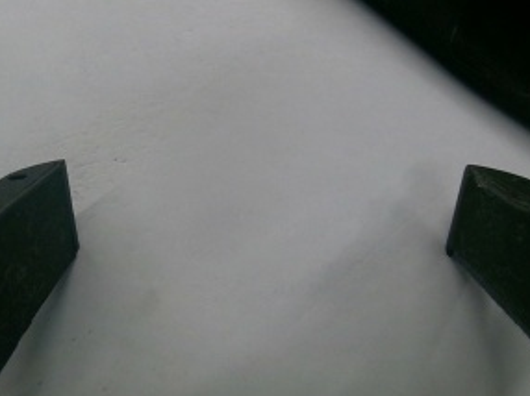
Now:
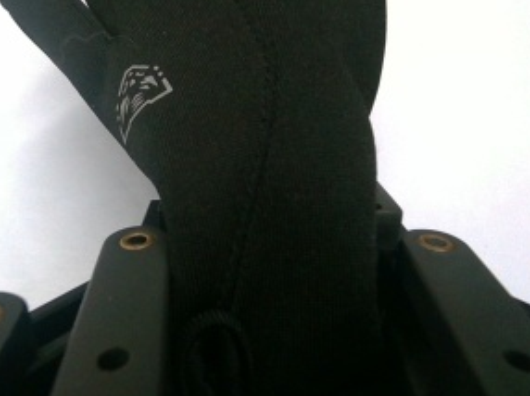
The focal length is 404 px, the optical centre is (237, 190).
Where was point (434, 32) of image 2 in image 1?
out of view
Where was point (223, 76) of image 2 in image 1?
out of view
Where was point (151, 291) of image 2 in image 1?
on the gripper
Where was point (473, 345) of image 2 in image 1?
on the gripper
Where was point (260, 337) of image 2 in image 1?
out of view
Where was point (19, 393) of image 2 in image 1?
on the gripper
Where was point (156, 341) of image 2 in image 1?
on the gripper
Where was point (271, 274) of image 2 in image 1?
out of view
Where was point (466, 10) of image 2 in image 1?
out of view
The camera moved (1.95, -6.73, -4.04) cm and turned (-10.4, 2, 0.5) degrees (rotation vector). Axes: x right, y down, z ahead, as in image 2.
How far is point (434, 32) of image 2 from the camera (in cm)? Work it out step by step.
Same point in image 1: out of view, so can't triangulate
Depth ≈ 18.3 cm
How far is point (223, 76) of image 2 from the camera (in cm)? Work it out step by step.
Same point in image 1: out of view, so can't triangulate
Depth ≈ 7.6 cm
